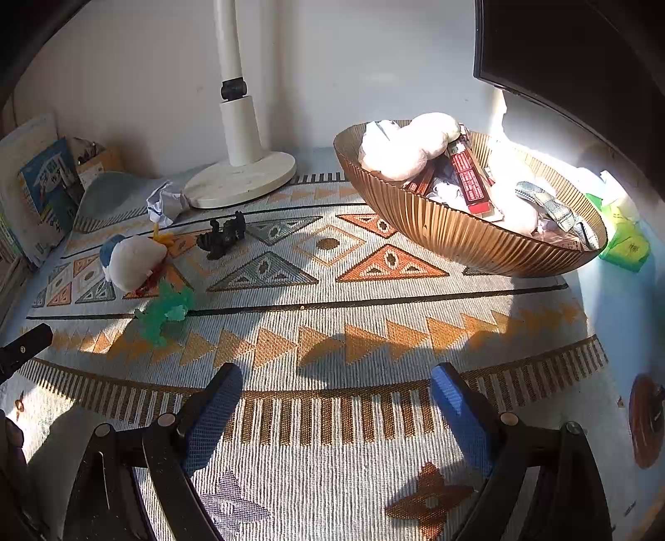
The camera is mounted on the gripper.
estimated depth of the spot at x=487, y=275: 18.1 centimeters
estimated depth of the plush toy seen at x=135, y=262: 16.7 centimeters
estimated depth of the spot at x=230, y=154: 29.9 centimeters
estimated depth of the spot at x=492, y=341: 14.3 centimeters
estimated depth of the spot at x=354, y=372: 13.6 centimeters
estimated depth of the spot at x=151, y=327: 14.4 centimeters
